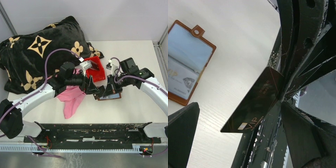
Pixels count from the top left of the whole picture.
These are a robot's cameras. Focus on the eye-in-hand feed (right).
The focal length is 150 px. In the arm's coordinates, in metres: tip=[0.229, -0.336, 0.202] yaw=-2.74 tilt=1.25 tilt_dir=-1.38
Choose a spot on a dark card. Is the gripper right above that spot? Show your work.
Dark card: at (255, 102)
Going straight down, the gripper lands at: (239, 103)
Offset right in the picture ~ 0.016 m
Offset up in the picture ~ 0.003 m
Picture right, in the arm's axes = (cos(yaw), sin(yaw)) = (cos(-2.74), sin(-2.74)) = (-0.920, -0.391)
Picture up, in the arm's axes = (-sin(yaw), cos(yaw)) = (0.391, -0.920)
Move = offset right * picture right + offset up * picture up = 0.016 * (-0.920, -0.391) + 0.003 * (0.391, -0.920) = (-0.014, -0.009) m
Target = tip + move = (0.229, -0.336) + (-0.014, -0.009) = (0.215, -0.345) m
Length of the move = sqrt((-0.014)**2 + (-0.009)**2) = 0.017 m
Lined up (within 0.02 m)? 0.017 < 0.02, so yes
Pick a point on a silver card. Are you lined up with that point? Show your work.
Silver card: at (169, 75)
Going straight down, the gripper lands at: (239, 103)
Offset right in the picture ~ -0.050 m
Offset up in the picture ~ 0.080 m
Picture right, in the arm's axes = (cos(yaw), sin(yaw)) = (cos(-2.74), sin(-2.74)) = (-0.920, -0.391)
Picture up, in the arm's axes = (-sin(yaw), cos(yaw)) = (0.391, -0.920)
Move = offset right * picture right + offset up * picture up = -0.050 * (-0.920, -0.391) + 0.080 * (0.391, -0.920) = (0.077, -0.054) m
Target = tip + move = (0.229, -0.336) + (0.077, -0.054) = (0.306, -0.390) m
Length of the move = sqrt(0.077**2 + (-0.054)**2) = 0.094 m
Lined up (within 0.02 m)? 0.094 >= 0.02, so no
